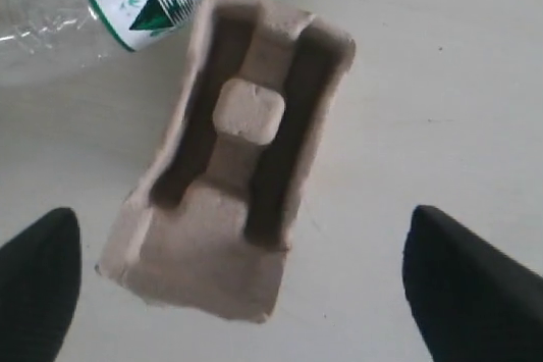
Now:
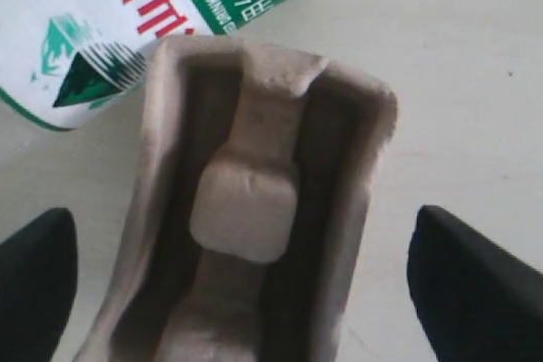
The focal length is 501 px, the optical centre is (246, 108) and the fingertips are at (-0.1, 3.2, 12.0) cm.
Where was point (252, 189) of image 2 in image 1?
[257, 95]
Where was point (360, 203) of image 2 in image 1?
[325, 110]
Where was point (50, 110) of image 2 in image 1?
[127, 31]
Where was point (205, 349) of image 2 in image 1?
[214, 198]
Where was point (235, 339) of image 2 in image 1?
[234, 195]
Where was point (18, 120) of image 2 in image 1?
[106, 35]
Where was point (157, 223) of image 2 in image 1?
[189, 116]
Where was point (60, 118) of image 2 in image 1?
[131, 39]
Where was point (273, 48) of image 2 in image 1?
[280, 4]
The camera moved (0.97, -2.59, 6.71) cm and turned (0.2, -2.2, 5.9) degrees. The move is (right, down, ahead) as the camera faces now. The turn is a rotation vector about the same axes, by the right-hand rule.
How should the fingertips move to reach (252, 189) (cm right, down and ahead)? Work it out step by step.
Match in image 1: (257, 95)
Lens distortion: small
Without the rotation = (257, 95) rotated by (-0.2, 2.2, -5.9) degrees = (275, 95)
Parallax in y = 95 − 189 = -94 px
Pixels from centre = 95 − 108 = -13 px
Depth = (focal length × move down − pixels from centre × move ahead) ÷ parallax = (501 × (-2.59) − (-13) × 6.71) ÷ (-94) = (-1297.59 − (-87.23)) ÷ (-94) = -1210.36 ÷ (-94) = 12.9 cm
Right of the camera = (x − centre x) × depth ÷ focal length = (252 − 246) × 12.9 ÷ 501 = 0.2 cm
Down from the camera = (y − centre y) × depth ÷ focal length = (189 − 108) × 12.9 ÷ 501 = 2.1 cm
From the fingertips = (right, down, depth) − fingertips = (0.2, 2.1, 12.9) − (-0.1, 3.2, 12.0) = (0.3, -1.1, 0.9) cm
Is that point where the fingertips would close? maybe
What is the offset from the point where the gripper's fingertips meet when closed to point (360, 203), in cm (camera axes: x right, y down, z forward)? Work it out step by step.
Match in image 1: (325, 110)
Lens distortion: small
Without the rotation = (325, 110) rotated by (-0.2, 2.2, -5.9) degrees = (345, 103)
Parallax in y = 103 − 203 = -100 px
Pixels from centre = 103 − 108 = -5 px
Depth = (focal length × move down − pixels from centre × move ahead) ÷ parallax = (501 × (-2.59) − (-5) × 6.71) ÷ (-100) = (-1297.59 − (-33.55)) ÷ (-100) = -1264.04 ÷ (-100) = 12.6 cm
Right of the camera = (x − centre x) × depth ÷ focal length = (360 − 246) × 12.6 ÷ 501 = 2.9 cm
Down from the camera = (y − centre y) × depth ÷ focal length = (203 − 108) × 12.6 ÷ 501 = 2.4 cm
From the fingertips = (right, down, depth) − fingertips = (2.9, 2.4, 12.6) − (-0.1, 3.2, 12.0) = (3.0, -0.8, 0.6) cm
Is that point where the fingertips would close? maybe
